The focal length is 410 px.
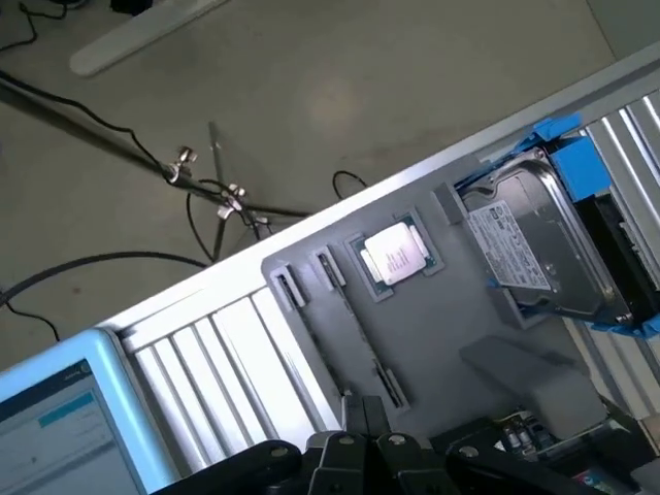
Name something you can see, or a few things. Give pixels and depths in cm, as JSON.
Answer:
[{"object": "ram", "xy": [360, 330], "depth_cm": 32.5}, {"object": "grey floor", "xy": [310, 93], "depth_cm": 124.3}, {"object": "grey tray", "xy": [454, 330], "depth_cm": 33.9}, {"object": "lit screen", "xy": [62, 434], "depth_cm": 31.6}, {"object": "CPU", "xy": [397, 253], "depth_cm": 32.9}, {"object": "hard drive", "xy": [536, 249], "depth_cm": 23.7}]

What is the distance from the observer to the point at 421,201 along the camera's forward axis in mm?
343

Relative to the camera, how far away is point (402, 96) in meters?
1.233

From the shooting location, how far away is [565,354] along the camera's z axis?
0.337 metres

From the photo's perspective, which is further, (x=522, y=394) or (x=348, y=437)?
(x=522, y=394)

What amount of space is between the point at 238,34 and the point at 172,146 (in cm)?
41.0

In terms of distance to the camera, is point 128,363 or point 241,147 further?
point 241,147

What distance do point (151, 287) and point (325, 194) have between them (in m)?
0.589

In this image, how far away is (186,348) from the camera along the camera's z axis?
0.352 metres

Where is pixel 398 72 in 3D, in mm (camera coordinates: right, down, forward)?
(213, -551, 1239)

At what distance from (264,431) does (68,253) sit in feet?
3.773

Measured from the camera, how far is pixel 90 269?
1.217 metres

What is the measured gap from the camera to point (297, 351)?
0.350 metres

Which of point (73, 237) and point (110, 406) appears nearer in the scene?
point (110, 406)

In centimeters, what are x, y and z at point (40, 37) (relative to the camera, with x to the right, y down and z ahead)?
(-92.3, -68.7, 128.5)

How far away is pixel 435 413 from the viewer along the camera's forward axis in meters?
0.336

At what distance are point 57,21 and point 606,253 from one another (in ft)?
5.442

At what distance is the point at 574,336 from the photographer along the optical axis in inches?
13.59
